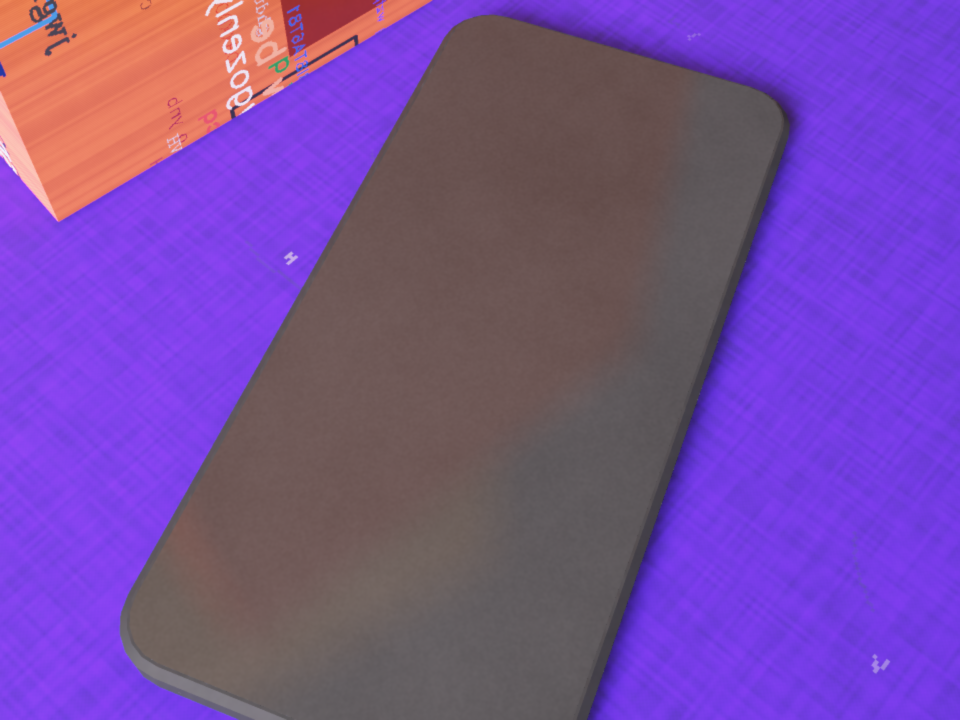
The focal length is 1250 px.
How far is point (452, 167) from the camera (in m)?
0.25
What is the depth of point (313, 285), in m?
0.23
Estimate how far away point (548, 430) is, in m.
0.22
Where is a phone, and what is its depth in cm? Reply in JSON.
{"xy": [469, 397], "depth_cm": 22.2}
